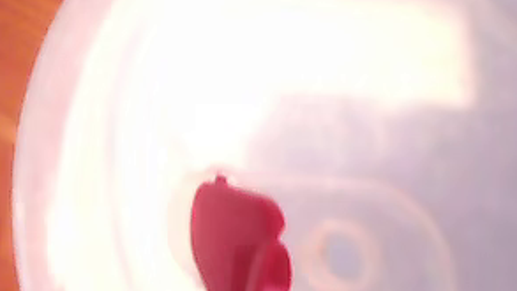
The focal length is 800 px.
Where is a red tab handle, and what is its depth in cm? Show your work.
Location: (244, 263)
Edges: (201, 277), (290, 265)
Span in pixels = √((290 − 201)² + (277 − 265)²) = 90 px
Actual span ≈ 2.6 cm
Depth = focal length × actual span ÷ span in pixels = 800 × 2.6 ÷ 90 = 23.1 cm
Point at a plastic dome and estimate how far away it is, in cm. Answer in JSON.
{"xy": [454, 89], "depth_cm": 19.4}
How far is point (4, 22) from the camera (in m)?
0.28
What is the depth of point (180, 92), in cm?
22.9
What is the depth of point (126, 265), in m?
0.25
